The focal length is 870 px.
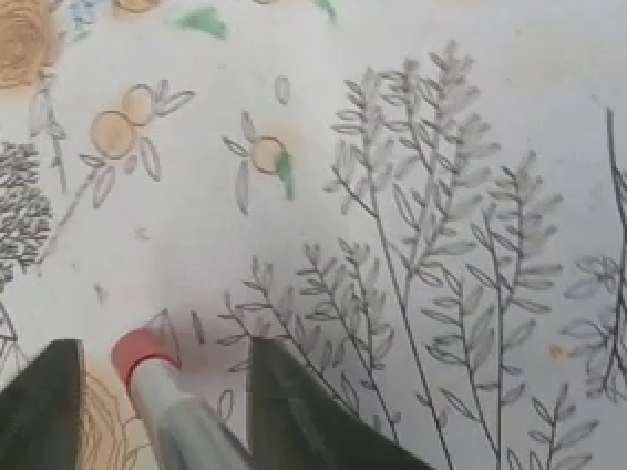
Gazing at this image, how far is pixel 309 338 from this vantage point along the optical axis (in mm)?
191

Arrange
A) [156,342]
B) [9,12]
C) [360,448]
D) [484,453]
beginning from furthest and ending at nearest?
[9,12] → [156,342] → [484,453] → [360,448]

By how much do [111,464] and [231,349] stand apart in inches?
1.72

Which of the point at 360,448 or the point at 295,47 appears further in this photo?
the point at 295,47

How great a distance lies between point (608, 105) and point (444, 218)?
3.6cm

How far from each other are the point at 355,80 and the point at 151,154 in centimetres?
5.2

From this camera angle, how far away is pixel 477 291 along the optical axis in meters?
0.179

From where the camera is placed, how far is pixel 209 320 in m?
0.199

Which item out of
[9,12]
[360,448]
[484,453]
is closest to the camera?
[360,448]

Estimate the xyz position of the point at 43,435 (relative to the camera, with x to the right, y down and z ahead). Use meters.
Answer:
(-0.038, 0.028, 0.118)

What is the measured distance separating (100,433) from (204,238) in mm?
55

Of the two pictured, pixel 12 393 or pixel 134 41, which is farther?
pixel 134 41

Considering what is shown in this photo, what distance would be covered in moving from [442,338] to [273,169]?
2.02 inches

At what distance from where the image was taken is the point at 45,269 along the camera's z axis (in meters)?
0.216

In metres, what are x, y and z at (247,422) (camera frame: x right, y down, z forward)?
(-0.015, 0.042, 0.194)

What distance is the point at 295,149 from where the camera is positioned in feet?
0.636

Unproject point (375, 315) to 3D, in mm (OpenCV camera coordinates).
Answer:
(12, 17, 186)

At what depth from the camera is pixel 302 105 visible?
194 millimetres

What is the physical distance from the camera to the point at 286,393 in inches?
5.02

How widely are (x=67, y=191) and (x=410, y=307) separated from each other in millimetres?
91

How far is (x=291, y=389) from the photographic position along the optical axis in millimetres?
128

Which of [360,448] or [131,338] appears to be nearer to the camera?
[360,448]

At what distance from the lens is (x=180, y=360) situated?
0.660 feet
